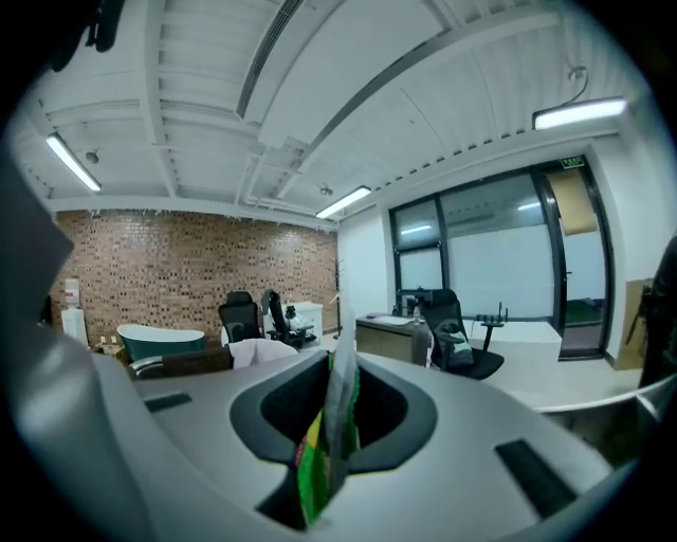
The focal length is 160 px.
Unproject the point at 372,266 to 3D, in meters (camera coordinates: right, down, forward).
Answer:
(0.699, -0.107, 3.165)

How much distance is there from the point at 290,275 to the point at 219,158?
2494mm

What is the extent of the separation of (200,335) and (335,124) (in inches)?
135.04

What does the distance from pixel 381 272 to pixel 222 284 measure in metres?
2.988

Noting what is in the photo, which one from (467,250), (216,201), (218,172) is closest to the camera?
(218,172)

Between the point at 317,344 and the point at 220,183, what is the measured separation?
349.9cm

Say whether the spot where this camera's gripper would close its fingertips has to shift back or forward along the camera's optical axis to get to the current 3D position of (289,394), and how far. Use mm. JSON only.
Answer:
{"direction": "back", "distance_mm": 44}

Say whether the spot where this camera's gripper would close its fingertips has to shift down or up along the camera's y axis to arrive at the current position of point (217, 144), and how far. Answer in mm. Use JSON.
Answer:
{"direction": "up", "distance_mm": 1615}

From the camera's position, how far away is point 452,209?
2282mm

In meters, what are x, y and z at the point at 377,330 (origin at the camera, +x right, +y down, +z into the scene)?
(0.466, 0.707, 1.818)

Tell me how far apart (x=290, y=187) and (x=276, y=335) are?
229.7 cm

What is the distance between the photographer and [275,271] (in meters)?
3.212

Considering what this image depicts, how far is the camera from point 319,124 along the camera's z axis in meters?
1.109

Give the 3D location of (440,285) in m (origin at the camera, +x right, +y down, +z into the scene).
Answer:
(1.735, 0.232, 2.439)

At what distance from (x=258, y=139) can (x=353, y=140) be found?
115.4 cm

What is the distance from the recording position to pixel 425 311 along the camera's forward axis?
150.7cm

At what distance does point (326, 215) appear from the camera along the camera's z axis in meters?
2.990

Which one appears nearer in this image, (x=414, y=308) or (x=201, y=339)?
(x=201, y=339)

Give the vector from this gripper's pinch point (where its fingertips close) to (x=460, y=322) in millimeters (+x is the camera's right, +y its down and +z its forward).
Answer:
(1337, 498, 1341)

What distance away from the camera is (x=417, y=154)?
188.4cm

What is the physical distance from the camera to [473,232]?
2047 millimetres

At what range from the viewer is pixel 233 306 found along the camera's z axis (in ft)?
6.067

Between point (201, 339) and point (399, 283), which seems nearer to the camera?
point (201, 339)

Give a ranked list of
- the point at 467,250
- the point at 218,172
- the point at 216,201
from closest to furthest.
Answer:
the point at 218,172 < the point at 467,250 < the point at 216,201

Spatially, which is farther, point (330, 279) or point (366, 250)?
point (330, 279)

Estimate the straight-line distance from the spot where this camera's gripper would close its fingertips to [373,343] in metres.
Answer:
1.997

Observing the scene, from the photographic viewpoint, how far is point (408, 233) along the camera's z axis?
2.924 metres
